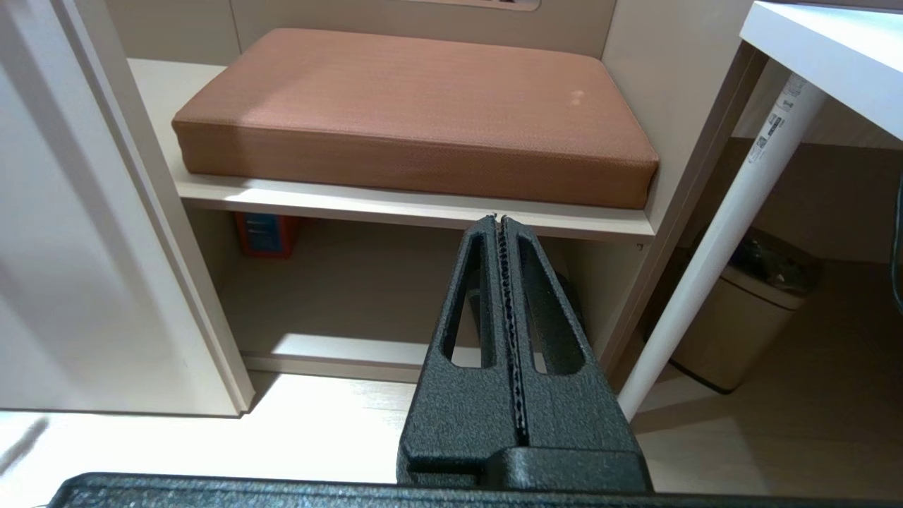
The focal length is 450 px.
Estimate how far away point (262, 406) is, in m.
0.865
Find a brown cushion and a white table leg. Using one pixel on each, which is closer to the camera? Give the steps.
Brown cushion: pixel (340, 108), depth ≈ 66.9 cm
White table leg: pixel (801, 97), depth ≈ 43.6 cm
Compare the depths: 43.6 < 66.9
Answer: white table leg
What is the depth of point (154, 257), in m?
0.588
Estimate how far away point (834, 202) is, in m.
1.188
